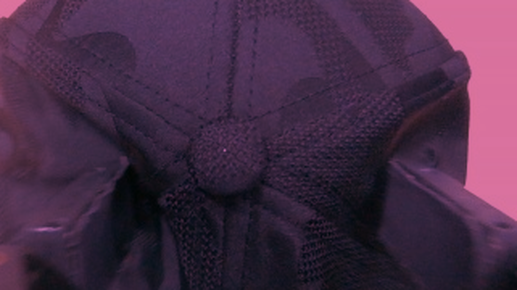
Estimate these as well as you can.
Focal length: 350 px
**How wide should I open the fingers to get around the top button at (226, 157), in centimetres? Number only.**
1.6

